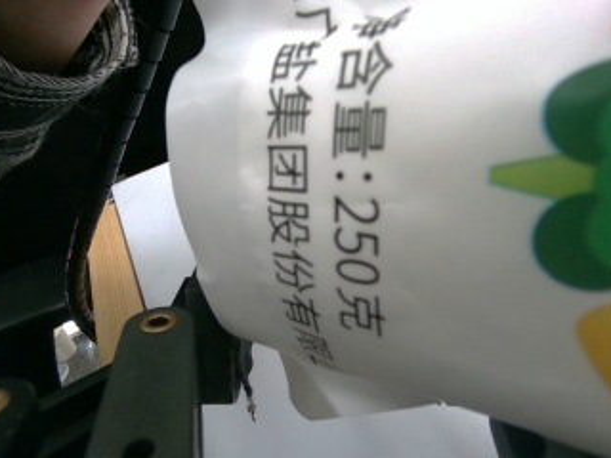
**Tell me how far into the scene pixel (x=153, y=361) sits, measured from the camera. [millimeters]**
67

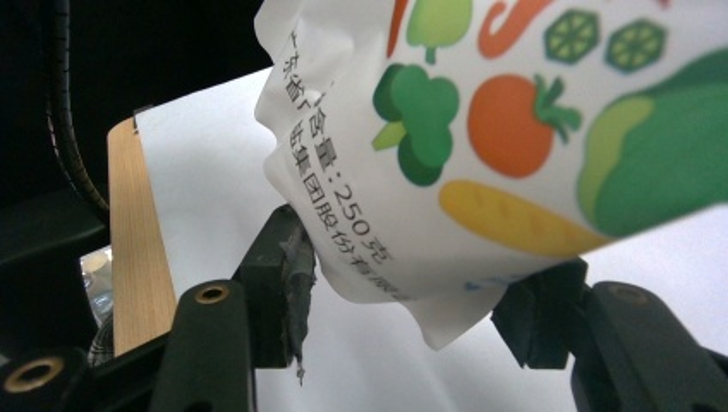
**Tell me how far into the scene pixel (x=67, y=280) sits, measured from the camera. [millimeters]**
330

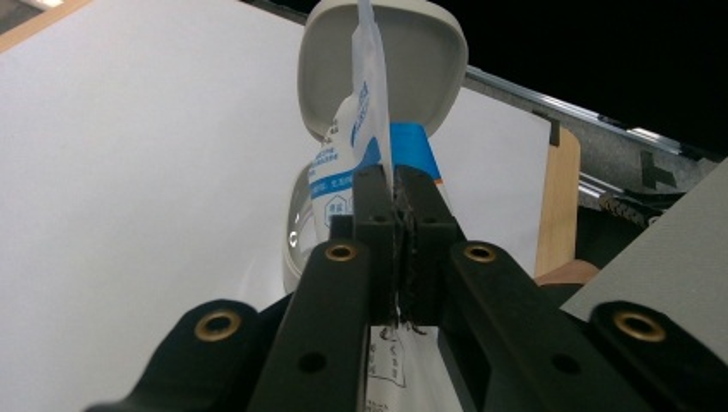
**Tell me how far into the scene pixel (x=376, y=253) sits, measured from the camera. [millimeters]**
87

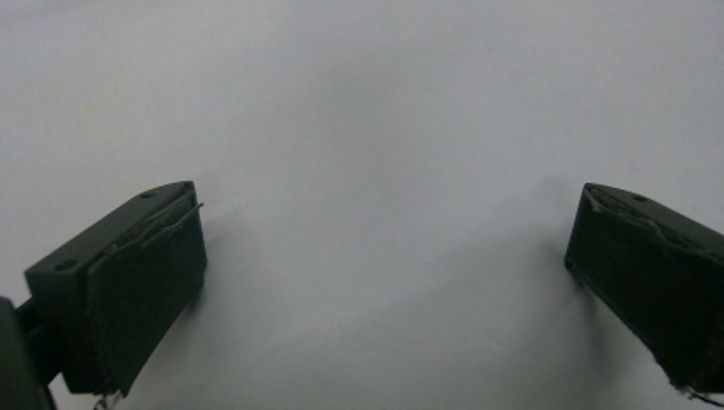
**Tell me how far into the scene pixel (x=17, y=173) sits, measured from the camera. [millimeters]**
124

